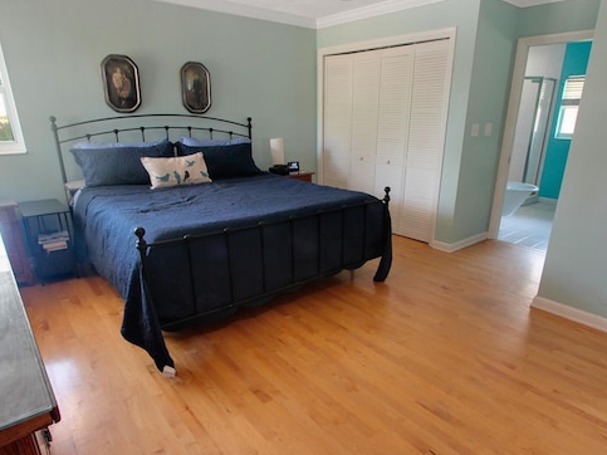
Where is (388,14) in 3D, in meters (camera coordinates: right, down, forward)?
(0.86, -2.13, 3.96)

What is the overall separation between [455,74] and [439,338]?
2434 millimetres

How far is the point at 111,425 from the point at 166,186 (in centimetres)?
204

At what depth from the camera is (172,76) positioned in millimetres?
3927

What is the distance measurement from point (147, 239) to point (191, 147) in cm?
184

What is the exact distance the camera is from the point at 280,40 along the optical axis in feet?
14.9

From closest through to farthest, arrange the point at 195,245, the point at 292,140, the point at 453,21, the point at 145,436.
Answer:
the point at 145,436, the point at 195,245, the point at 453,21, the point at 292,140

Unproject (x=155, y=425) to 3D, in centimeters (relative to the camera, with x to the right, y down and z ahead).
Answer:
(-66, 89, 175)

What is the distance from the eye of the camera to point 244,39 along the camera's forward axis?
4279mm

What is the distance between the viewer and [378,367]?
6.98 feet

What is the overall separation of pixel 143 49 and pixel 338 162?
7.93ft

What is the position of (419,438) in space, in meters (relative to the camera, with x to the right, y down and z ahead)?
(0.51, 0.92, 1.65)

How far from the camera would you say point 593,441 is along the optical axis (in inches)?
63.6

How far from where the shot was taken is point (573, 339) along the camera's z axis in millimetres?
2361

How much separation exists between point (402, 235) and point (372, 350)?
7.54 feet

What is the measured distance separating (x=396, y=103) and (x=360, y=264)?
195 centimetres

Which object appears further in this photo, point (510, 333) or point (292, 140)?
point (292, 140)

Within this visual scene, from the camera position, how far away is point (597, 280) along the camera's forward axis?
2.47m

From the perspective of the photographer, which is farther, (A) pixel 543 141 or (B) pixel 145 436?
(A) pixel 543 141

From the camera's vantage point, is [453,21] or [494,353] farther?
[453,21]

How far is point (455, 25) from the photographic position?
3.46 m

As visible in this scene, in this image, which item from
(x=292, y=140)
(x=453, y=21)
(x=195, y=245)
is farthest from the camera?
(x=292, y=140)

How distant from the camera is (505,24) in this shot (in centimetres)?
359
